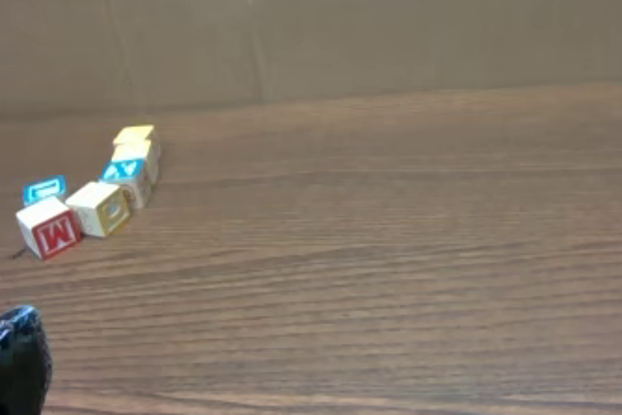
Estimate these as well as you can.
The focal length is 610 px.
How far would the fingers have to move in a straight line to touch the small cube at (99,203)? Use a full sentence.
The small cube at (99,203) is located 394 millimetres from the end effector's fingertips.
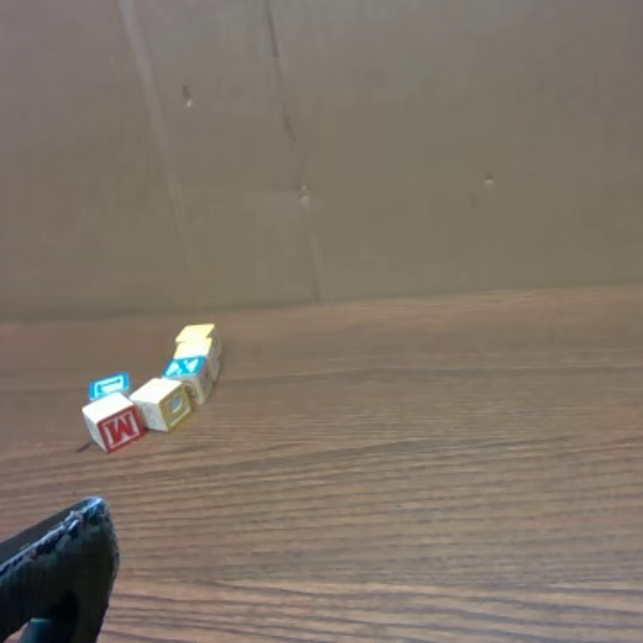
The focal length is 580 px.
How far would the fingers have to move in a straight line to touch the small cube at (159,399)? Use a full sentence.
The small cube at (159,399) is located 395 millimetres from the end effector's fingertips.
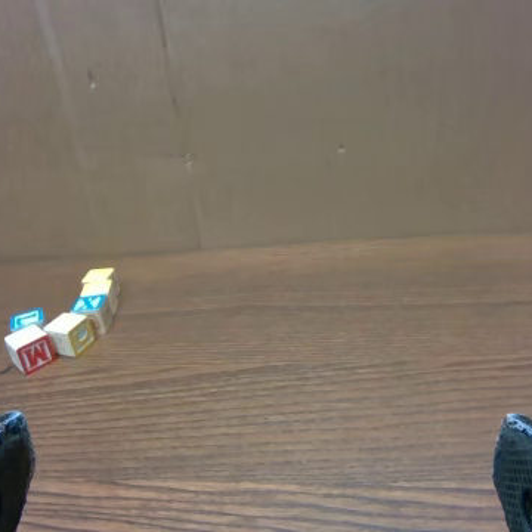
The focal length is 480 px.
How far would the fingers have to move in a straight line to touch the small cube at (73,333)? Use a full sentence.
The small cube at (73,333) is located 397 millimetres from the end effector's fingertips.
